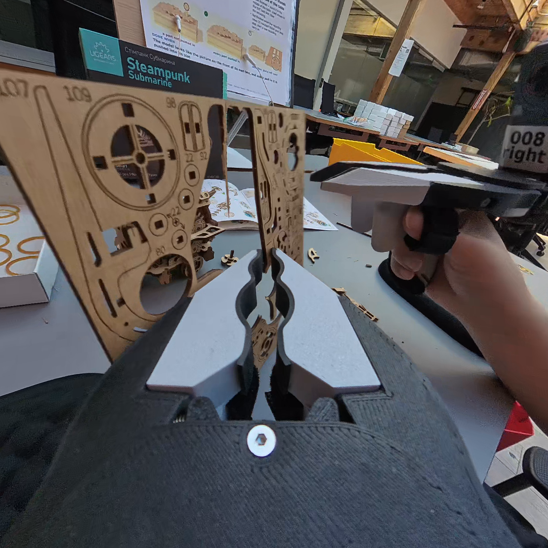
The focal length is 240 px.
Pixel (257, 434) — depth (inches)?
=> The depth is 2.1in.
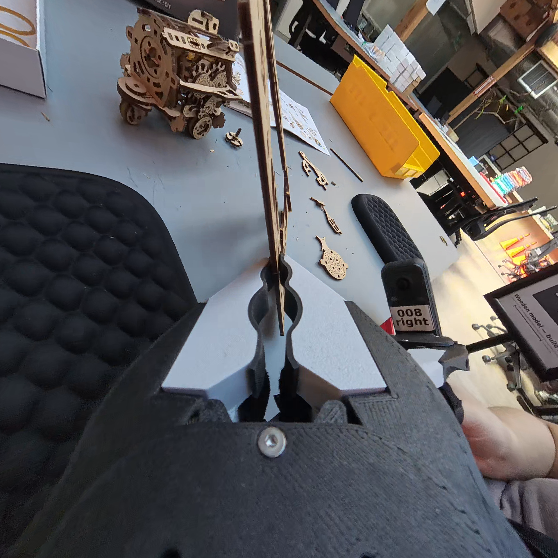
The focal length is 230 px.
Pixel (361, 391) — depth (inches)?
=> The depth is 2.5in.
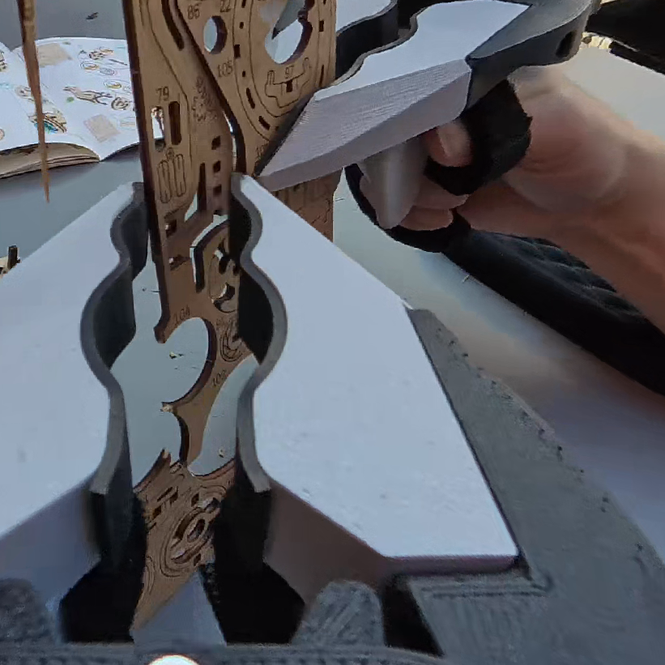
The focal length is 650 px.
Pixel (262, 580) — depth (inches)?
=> The depth is 8.2in.
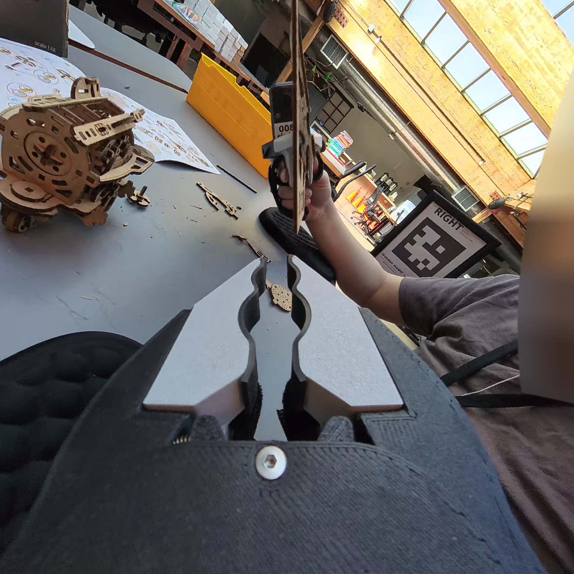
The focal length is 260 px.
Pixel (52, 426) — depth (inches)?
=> The depth is 4.3in.
